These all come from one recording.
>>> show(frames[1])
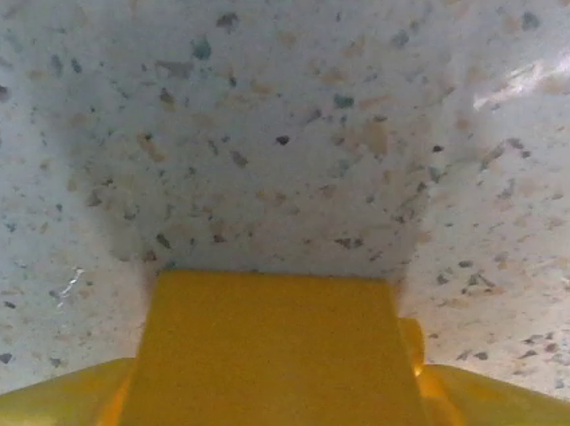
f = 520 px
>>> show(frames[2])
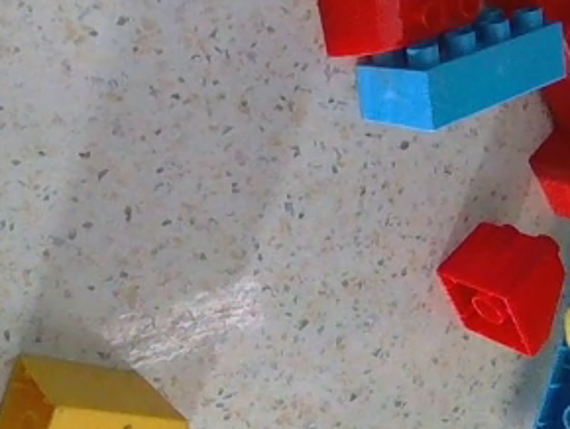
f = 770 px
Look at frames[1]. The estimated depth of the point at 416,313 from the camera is 0.093 m.
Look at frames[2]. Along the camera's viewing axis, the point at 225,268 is 0.238 m out.
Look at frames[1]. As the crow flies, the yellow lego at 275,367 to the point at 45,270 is 0.042 m.
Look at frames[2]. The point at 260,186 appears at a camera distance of 0.239 m.
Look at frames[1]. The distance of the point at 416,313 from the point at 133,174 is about 0.054 m.
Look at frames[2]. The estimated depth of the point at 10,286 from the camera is 0.200 m.
